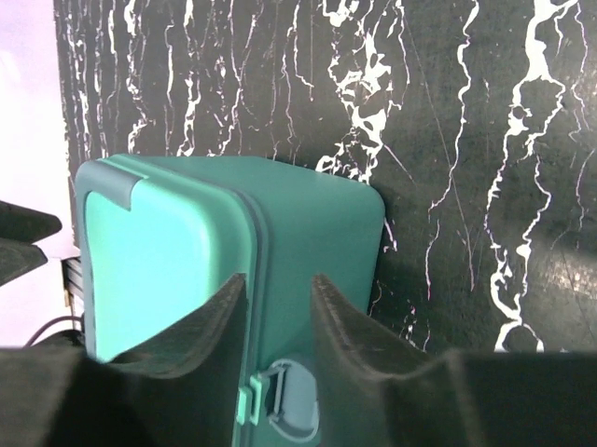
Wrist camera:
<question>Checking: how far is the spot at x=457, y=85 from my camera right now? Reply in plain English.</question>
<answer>Looks like 24.2 cm.</answer>
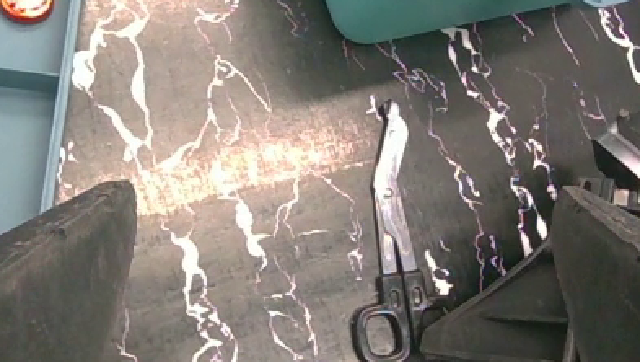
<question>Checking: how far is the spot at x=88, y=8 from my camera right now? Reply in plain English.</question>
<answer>Looks like 36.9 cm.</answer>
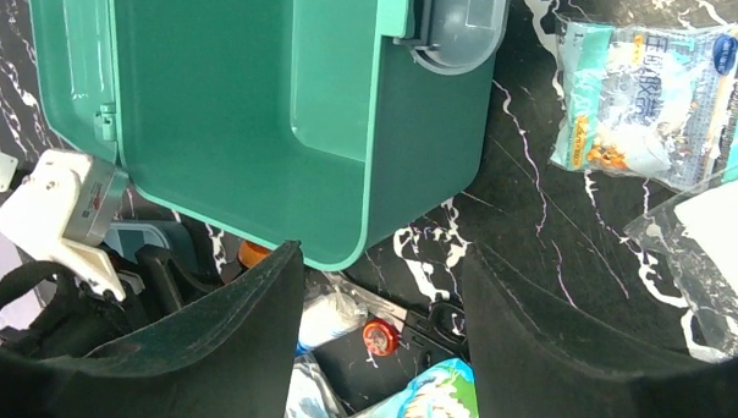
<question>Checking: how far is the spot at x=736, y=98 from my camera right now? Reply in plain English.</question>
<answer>Looks like 21.9 cm.</answer>
